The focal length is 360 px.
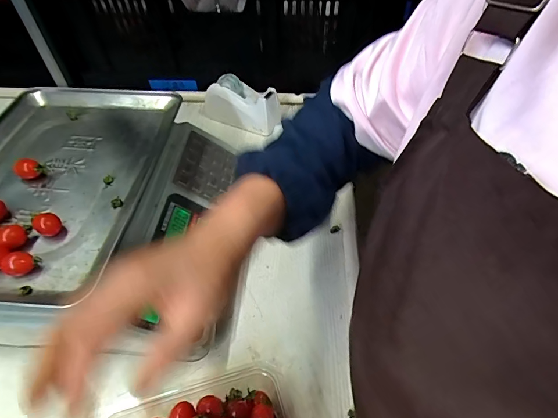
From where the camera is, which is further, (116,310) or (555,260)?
(116,310)

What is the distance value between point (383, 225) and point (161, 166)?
304mm

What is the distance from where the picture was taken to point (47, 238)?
367 millimetres

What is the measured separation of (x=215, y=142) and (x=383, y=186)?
0.338 meters

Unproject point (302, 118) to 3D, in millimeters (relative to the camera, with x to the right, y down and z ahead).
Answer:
(24, -94, 374)

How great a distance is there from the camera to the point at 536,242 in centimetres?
16.0

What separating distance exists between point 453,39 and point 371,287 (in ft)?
0.621

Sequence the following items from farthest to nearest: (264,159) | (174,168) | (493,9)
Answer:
(174,168) > (264,159) > (493,9)

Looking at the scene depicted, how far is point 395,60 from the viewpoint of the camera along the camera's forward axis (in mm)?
301

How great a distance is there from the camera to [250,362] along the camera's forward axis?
40.5 cm

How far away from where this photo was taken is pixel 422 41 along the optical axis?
0.276 meters

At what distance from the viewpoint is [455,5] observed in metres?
0.243

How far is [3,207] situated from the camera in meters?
0.379

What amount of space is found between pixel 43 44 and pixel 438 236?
783 mm

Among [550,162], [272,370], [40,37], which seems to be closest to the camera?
[550,162]

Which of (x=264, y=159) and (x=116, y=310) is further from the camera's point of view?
(x=264, y=159)

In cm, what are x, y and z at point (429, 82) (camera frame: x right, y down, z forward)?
(11.0, -9.2, 26.3)

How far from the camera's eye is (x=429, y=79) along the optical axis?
26.3 centimetres

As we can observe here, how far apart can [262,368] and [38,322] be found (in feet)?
0.755

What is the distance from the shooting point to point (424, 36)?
0.275 meters

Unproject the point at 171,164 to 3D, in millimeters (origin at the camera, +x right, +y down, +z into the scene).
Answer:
(-144, -60, 481)

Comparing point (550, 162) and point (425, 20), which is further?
point (425, 20)

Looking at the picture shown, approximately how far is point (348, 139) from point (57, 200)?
0.324m
